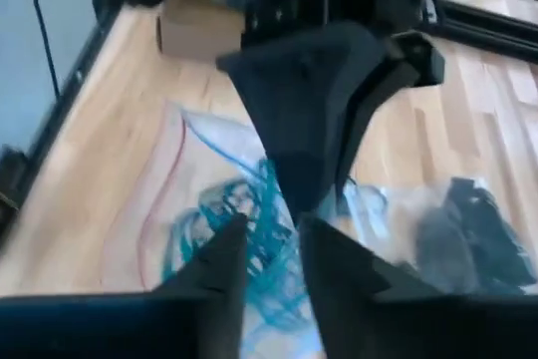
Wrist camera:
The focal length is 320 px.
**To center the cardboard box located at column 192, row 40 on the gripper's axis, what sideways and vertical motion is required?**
The in-plane displacement from the gripper axis to the cardboard box located at column 192, row 40 amounts to 7.4 centimetres to the left and 7.4 centimetres up.

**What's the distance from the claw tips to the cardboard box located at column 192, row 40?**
Straight-line range from the fingertips to the cardboard box located at column 192, row 40: 32.7 centimetres.

